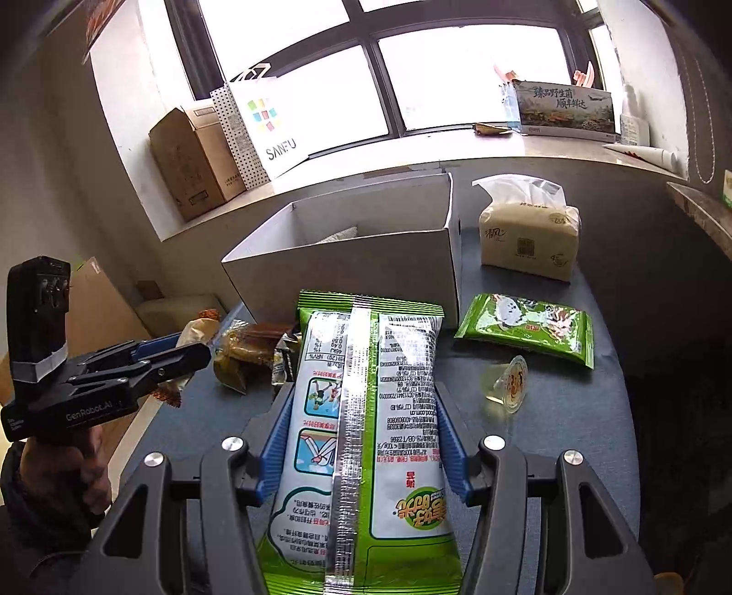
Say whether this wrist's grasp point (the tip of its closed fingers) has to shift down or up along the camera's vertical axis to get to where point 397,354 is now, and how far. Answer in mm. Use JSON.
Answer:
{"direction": "up", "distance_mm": 21}

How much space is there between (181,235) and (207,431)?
2.307ft

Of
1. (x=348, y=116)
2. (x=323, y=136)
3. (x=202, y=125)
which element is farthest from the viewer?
(x=323, y=136)

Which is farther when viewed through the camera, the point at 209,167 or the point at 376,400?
the point at 209,167

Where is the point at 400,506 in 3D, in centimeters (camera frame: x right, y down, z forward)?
(1.3, 6.1, 7.5)

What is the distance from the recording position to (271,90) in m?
0.761

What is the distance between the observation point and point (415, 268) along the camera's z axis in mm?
262

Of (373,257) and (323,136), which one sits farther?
(323,136)

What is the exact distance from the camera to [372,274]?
0.282 metres

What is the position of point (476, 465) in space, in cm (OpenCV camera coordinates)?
(3.3, 4.2, 6.8)

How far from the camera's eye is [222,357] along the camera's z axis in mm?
322

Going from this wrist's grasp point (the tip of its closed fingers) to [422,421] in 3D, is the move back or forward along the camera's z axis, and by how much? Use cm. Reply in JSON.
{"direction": "back", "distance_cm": 3.4}

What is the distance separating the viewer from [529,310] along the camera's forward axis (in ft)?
0.863

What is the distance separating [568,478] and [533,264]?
1.082 ft

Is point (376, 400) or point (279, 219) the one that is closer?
point (376, 400)

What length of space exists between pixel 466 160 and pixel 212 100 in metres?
0.816

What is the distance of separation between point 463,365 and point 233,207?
67.3cm

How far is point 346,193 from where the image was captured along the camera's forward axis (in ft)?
1.427

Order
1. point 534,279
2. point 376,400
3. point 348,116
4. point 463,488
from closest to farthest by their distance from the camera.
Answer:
point 463,488 → point 376,400 → point 534,279 → point 348,116

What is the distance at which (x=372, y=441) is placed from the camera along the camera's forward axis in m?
0.091

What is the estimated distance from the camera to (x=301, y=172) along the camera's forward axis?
0.720 m

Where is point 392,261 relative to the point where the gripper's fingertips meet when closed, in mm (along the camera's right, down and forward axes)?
(29, -89, 134)

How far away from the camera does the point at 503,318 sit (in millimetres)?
268

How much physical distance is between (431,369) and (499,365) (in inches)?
6.66

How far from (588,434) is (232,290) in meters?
0.913

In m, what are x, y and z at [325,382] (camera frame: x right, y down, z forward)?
(-0.013, 0.025, 0.106)

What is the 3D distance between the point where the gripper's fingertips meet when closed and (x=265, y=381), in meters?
0.229
